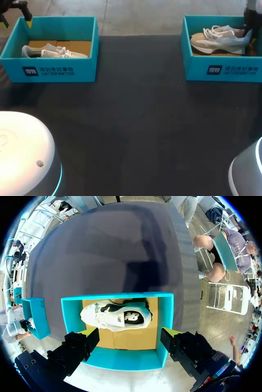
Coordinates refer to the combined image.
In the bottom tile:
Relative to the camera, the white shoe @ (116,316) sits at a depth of 0.272 meters.
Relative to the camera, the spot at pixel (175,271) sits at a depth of 0.345 meters.
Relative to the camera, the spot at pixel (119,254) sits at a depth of 0.353 meters.
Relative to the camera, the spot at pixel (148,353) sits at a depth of 0.349 meters.
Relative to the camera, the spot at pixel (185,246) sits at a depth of 0.331 meters.
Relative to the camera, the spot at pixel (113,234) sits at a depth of 0.347 meters.
